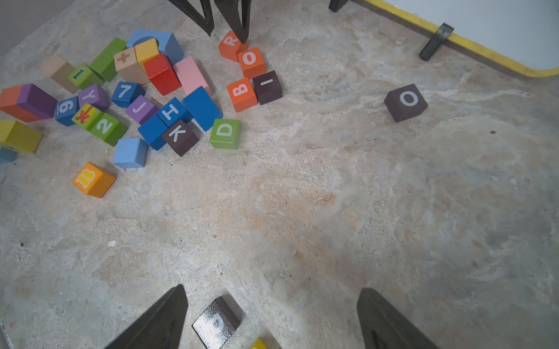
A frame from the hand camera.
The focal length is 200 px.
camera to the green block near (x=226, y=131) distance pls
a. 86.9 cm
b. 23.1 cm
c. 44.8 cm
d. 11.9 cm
b.
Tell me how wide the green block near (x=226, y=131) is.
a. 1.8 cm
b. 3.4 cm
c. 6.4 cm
b.
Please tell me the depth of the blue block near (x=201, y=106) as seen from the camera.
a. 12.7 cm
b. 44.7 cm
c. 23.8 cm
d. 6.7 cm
c.
